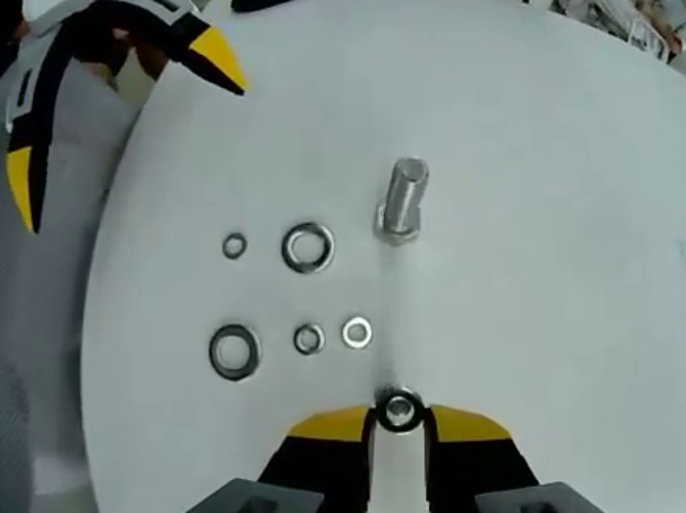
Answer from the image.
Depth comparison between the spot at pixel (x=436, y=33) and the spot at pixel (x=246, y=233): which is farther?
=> Probably the spot at pixel (x=436, y=33).
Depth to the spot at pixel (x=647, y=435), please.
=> That's 6.1 inches.
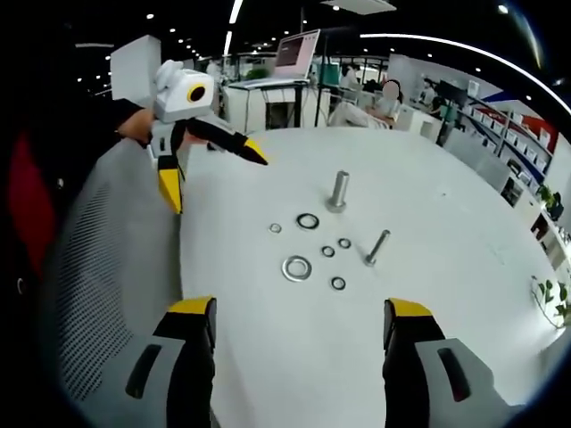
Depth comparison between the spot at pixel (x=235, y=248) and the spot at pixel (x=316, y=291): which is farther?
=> Probably the spot at pixel (x=235, y=248).
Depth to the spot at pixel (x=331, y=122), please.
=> That's 85.8 inches.
